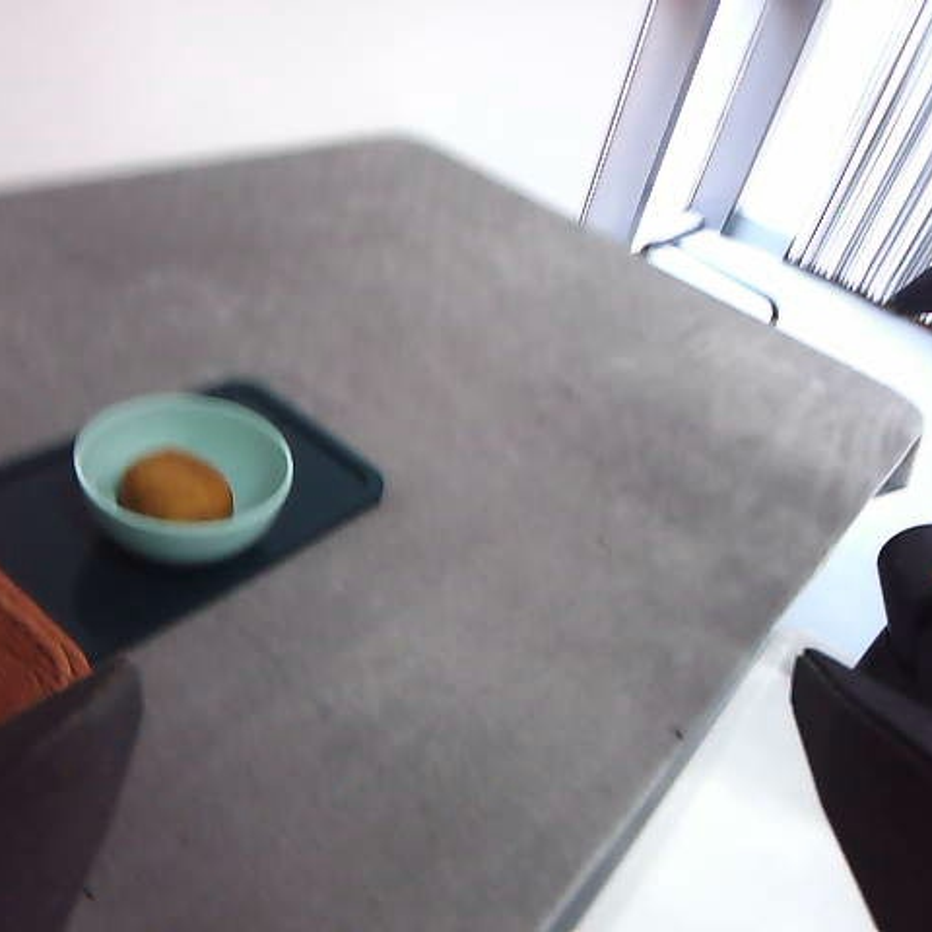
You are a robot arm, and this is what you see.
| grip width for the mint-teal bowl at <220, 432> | 0.118 m. |
